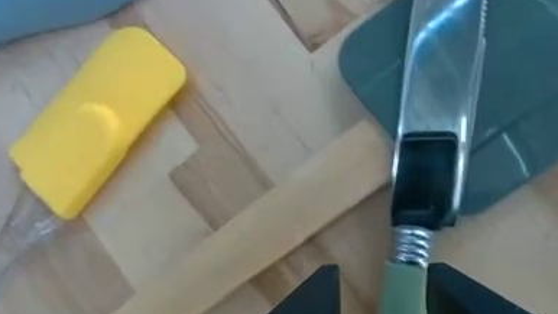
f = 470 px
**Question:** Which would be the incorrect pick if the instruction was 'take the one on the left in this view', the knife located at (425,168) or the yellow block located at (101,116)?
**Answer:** the knife

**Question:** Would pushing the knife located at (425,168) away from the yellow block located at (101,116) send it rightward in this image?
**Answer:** yes

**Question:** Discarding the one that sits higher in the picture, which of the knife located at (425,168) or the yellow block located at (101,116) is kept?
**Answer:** the knife

